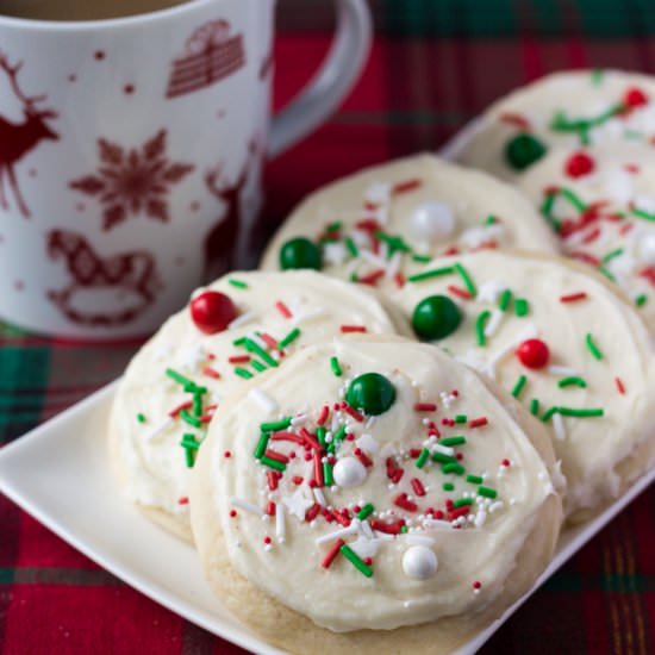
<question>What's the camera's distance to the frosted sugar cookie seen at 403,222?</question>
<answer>439 mm.</answer>
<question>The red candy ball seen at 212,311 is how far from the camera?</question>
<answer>396 mm.</answer>
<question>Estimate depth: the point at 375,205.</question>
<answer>445 mm.</answer>
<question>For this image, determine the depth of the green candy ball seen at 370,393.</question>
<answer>367 mm.</answer>
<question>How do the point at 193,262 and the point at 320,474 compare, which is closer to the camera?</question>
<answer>The point at 320,474.</answer>
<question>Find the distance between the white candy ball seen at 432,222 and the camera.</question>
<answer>430 mm.</answer>
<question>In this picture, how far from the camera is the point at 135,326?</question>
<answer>445 mm.</answer>
